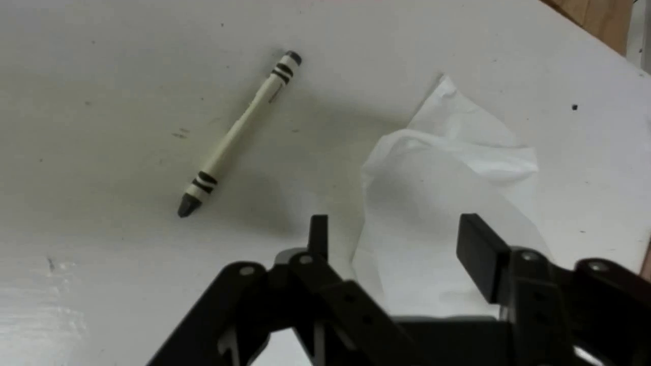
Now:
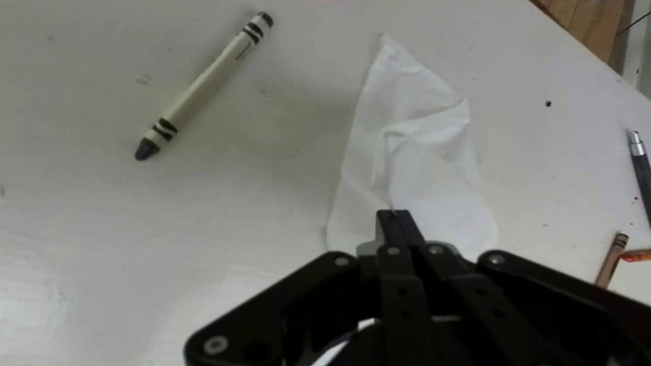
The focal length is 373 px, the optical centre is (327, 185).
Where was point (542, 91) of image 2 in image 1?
[566, 95]
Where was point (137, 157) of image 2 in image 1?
[180, 215]
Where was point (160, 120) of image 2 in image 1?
[200, 173]
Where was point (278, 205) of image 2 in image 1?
hidden
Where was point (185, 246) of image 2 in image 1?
hidden
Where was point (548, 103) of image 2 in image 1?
[574, 107]
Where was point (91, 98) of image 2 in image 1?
[130, 160]
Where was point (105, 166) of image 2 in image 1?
[148, 227]
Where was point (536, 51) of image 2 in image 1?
[559, 55]
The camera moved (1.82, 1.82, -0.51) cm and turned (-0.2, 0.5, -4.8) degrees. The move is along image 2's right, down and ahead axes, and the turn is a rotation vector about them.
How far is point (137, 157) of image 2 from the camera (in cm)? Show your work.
Same point in image 1: (180, 215)
Lens distortion: small
Without the rotation = (180, 215) rotated by (0.2, -0.5, 4.8) degrees = (174, 201)
Disparity in y = 201 - 157 = 44 px
Pixels from centre = 201 - 185 = 16 px
Depth = (focal length · move down - pixels from centre · move ahead) / disparity = (373 · 1.82 - 16 · (-0.51)) / 44 = (678.86 - (-8.16)) / 44 = 687.02 / 44 = 15.6 cm
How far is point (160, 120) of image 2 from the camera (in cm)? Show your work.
Same point in image 1: (200, 173)
Lens distortion: small
Without the rotation = (200, 173) rotated by (0.2, -0.5, 4.8) degrees = (198, 161)
Disparity in y = 161 - 120 = 41 px
Pixels from centre = 161 - 185 = -24 px
Depth = (focal length · move down - pixels from centre · move ahead) / disparity = (373 · 1.82 - (-24) · (-0.51)) / 41 = (678.86 - 12.24) / 41 = 666.62 / 41 = 16.3 cm
